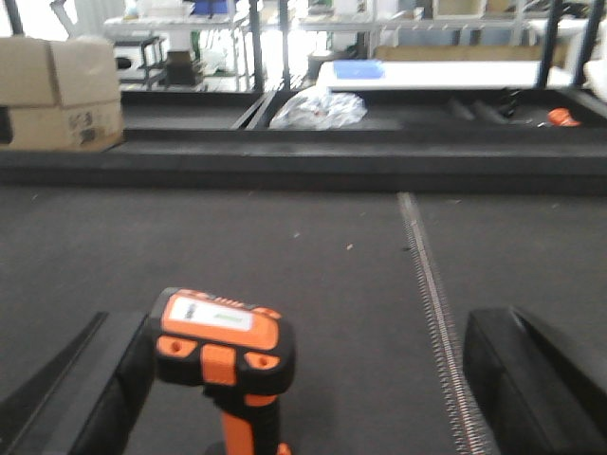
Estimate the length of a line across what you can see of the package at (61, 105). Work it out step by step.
Actual size ≈ 21.7 cm
Edges: (61, 42), (61, 149)
Size in pixels = 149 − 42 = 107 px
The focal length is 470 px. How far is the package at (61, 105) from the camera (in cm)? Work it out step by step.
Depth = focal length × actual size / size in pixels = 470 × 21.7 / 107 = 95.3 cm
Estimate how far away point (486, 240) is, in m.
0.758
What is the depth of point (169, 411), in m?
0.478
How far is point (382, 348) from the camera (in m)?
0.550
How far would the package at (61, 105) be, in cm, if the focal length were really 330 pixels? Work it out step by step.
Depth = focal length × actual size / size in pixels = 330 × 21.7 / 107 = 66.9 cm
